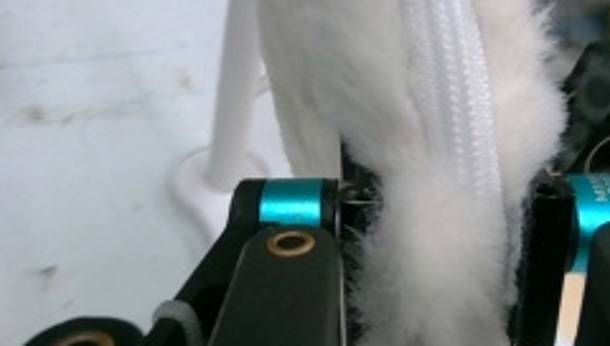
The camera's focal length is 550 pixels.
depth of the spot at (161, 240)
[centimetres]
roughly 32.2 cm
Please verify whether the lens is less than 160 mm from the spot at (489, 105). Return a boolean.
true
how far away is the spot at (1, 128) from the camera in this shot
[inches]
roughly 14.2 in
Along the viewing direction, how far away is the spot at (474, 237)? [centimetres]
roughly 8.7 cm
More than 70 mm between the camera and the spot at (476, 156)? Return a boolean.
true
